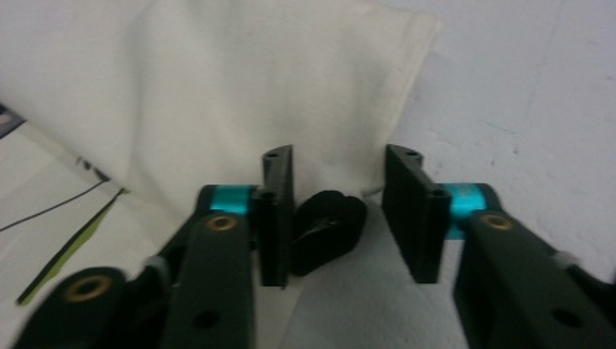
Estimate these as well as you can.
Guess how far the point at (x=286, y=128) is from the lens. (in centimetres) 11.2 cm.
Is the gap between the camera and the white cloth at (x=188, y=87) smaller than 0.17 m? Yes.
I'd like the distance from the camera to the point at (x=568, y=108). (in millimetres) 126 mm.
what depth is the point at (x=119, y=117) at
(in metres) 0.124 m.
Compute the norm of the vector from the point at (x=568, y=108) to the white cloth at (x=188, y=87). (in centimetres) 15.3 cm.
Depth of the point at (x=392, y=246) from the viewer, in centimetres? 10.6 cm.
